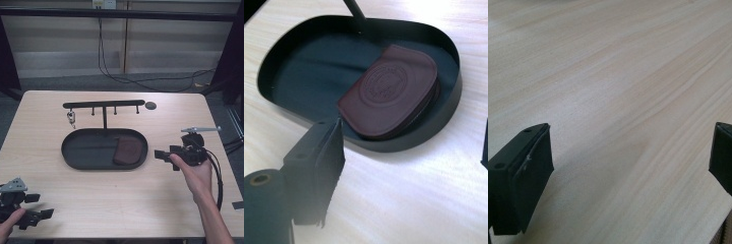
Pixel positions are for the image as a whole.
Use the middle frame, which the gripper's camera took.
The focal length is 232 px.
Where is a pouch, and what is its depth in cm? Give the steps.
Location: (392, 90)
Edges: (354, 130), (429, 55)
Apparent size = √((429 − 354)² + (130 − 55)²) = 106 px
Real size ≈ 10.8 cm
Depth = focal length × real size ÷ apparent size = 232 × 10.8 ÷ 106 = 23.6 cm
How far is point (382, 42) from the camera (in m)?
0.312
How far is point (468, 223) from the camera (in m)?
0.179
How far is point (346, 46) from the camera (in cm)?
33.7
